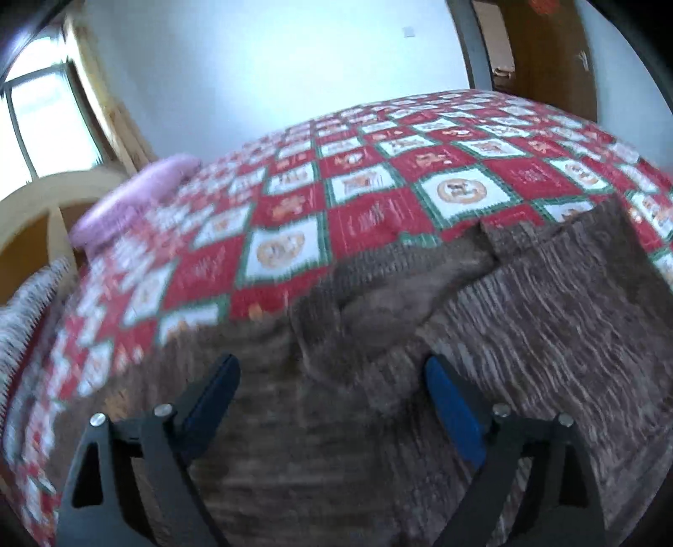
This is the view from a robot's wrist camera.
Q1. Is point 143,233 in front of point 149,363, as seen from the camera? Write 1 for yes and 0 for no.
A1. 0

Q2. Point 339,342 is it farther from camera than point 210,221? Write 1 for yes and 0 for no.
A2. 0

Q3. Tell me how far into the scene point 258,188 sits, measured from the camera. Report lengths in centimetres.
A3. 41cm

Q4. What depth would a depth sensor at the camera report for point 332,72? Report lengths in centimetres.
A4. 131cm

